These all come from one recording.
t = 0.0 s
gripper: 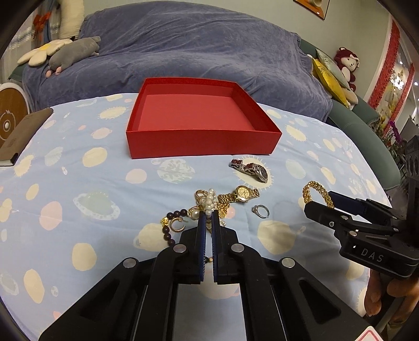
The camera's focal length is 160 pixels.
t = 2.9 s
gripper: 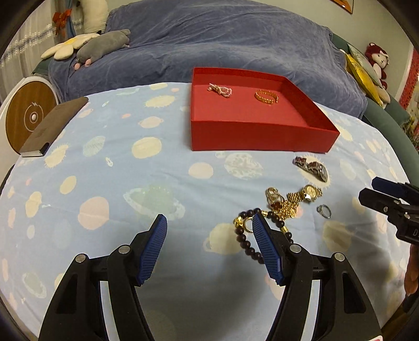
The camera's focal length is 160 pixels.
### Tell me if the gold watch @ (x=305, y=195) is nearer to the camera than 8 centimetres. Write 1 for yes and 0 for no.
0

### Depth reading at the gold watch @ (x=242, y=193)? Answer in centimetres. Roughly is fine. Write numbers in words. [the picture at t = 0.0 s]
Twenty centimetres.

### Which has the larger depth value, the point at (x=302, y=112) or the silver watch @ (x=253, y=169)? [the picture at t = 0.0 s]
The point at (x=302, y=112).

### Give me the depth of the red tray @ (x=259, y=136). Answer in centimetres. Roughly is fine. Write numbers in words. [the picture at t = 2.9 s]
Twenty centimetres.

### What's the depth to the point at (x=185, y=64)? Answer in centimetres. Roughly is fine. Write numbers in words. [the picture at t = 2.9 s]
Sixty-five centimetres.

